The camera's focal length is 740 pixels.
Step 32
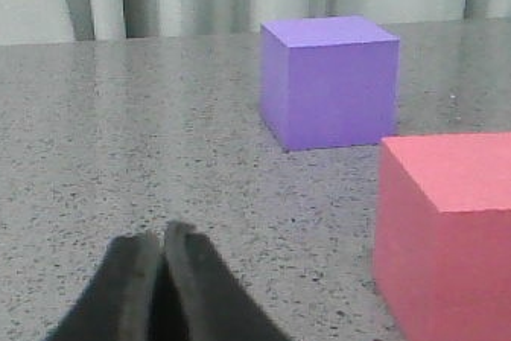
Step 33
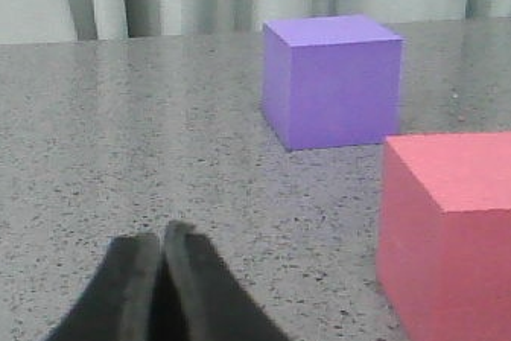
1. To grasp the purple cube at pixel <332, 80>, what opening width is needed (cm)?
Approximately 8.0cm
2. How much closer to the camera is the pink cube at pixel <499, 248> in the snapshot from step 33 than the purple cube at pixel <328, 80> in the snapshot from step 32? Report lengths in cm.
17.6cm
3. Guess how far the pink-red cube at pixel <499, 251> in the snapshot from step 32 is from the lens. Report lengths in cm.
Approximately 22.4cm
